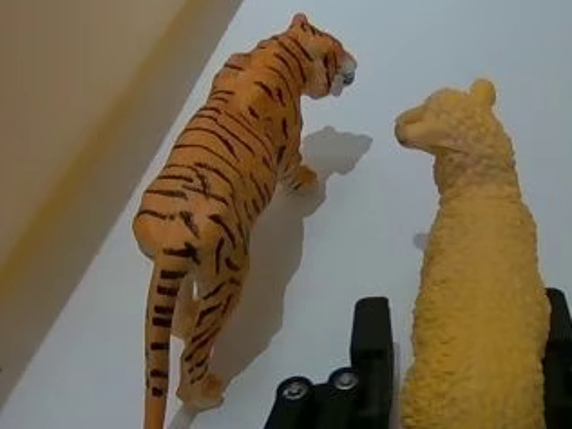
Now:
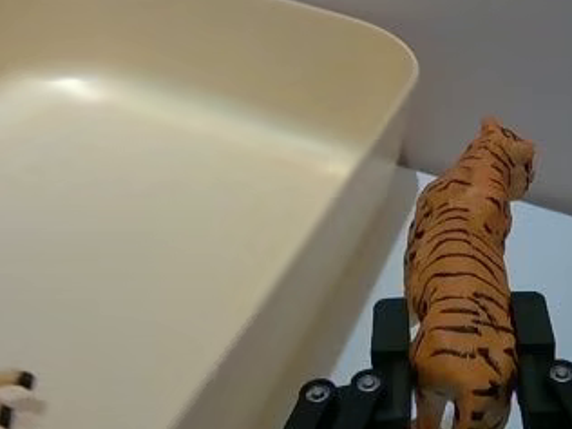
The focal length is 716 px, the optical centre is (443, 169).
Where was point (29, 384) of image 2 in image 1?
out of view
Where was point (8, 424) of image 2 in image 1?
out of view
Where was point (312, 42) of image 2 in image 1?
out of view
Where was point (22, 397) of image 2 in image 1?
out of view
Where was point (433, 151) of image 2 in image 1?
out of view
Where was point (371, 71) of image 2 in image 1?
out of view
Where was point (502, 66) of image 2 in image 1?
out of view
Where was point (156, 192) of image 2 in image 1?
out of view
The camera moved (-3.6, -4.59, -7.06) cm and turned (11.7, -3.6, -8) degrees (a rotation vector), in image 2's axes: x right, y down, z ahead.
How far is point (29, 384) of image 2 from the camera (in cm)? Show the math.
In image 1: out of view, so can't triangulate
Estimated depth ≈ 27.1 cm
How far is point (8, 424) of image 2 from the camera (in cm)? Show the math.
In image 1: out of view, so can't triangulate
Estimated depth ≈ 25.9 cm
